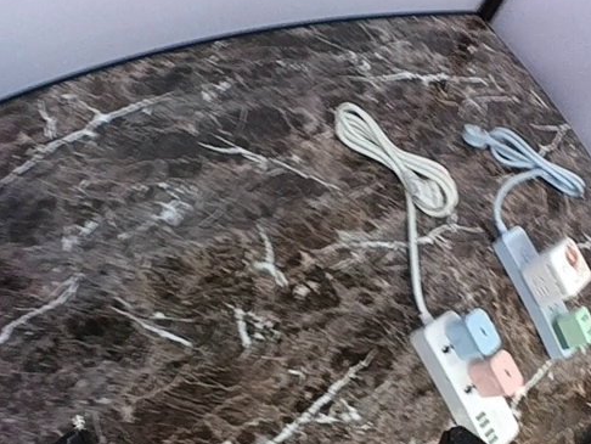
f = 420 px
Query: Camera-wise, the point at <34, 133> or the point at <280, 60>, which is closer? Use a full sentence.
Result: Looking at the point at <34, 133> and the point at <280, 60>, the camera sits closer to the point at <34, 133>.
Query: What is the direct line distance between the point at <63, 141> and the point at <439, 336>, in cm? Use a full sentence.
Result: The point at <63, 141> and the point at <439, 336> sit about 47.6 cm from each other.
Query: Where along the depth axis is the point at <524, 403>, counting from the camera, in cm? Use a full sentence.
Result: The point at <524, 403> sits 41.1 cm from the camera.
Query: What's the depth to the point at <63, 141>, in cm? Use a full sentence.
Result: From the viewpoint of this photo, the point at <63, 141> is 44.1 cm away.
